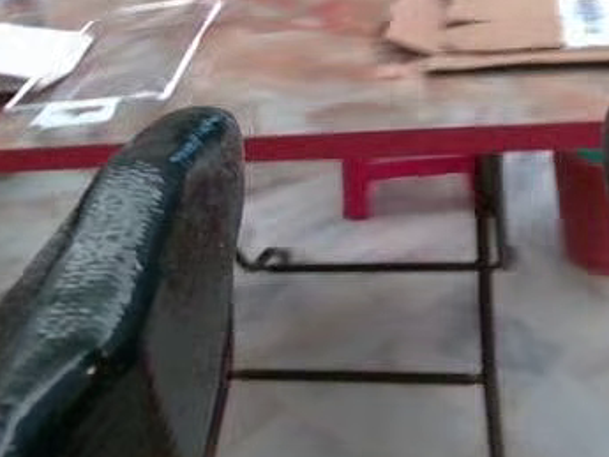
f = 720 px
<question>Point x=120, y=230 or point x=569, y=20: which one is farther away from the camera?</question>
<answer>That would be point x=569, y=20.</answer>
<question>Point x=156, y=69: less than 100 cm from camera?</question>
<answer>Yes</answer>
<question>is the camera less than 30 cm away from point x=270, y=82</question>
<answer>No</answer>
